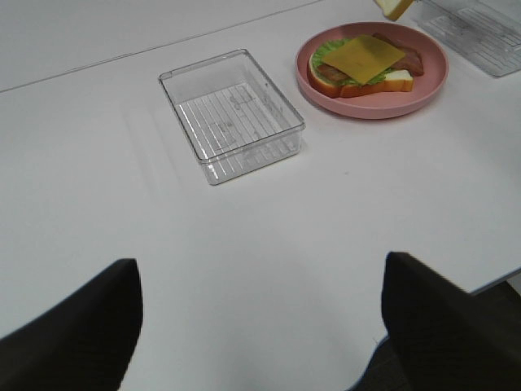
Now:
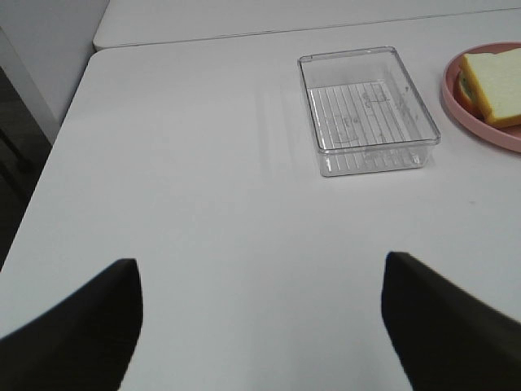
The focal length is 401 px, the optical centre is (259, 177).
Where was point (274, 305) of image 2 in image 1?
[194, 325]
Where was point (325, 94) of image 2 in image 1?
[194, 106]
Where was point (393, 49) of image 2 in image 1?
[245, 50]
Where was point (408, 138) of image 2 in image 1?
[279, 129]
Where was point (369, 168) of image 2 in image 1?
[252, 165]
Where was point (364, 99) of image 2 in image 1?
[232, 103]
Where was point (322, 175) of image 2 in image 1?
[211, 184]
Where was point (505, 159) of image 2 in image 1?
[363, 127]
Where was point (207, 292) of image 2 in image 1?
hidden
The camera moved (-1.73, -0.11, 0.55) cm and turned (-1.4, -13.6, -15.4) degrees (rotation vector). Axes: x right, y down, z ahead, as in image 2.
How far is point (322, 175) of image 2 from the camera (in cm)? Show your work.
Same point in image 1: (211, 184)
Lens distortion: small
Corrected for the turn = (211, 184) rotated by (1.4, 13.6, 15.4) degrees = (307, 174)
Parallax in x = 307 − 322 = -15 px
Pixels from centre = 307 − 259 = 48 px
Depth = (focal length × move right − pixels from centre × move ahead) / parallax = (401 × (-1.73) − 48 × 0.55) / (-15) = (-693.73 − 26.4) / (-15) = -720.13 / (-15) = 48.0 cm
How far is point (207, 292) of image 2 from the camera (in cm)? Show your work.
Same point in image 1: hidden, so can't triangulate
Depth ≈ 38.7 cm
